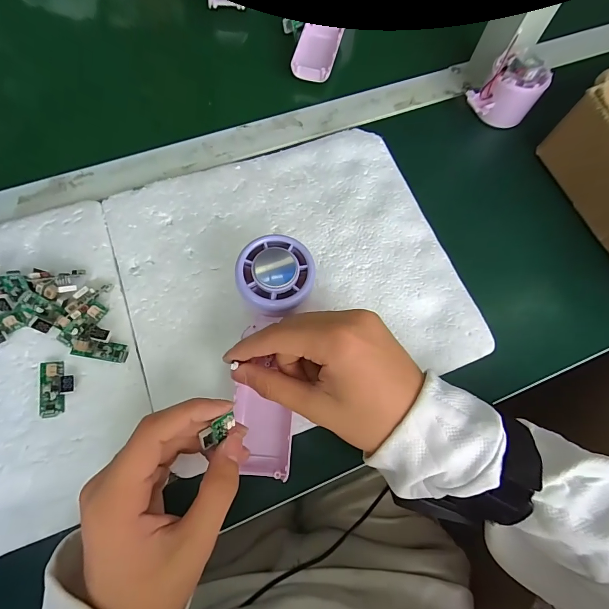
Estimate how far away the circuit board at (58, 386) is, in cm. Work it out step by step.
Edge pixels: (56, 361), (55, 416)
Real span ≈ 4.0 cm
Span in pixels = √((56 − 55)² + (416 − 361)²) = 55 px
Focal length ≈ 360 px
Distance from the camera = focal length × real span ÷ span in pixels = 360 × 4.0 ÷ 55 = 26.2 cm
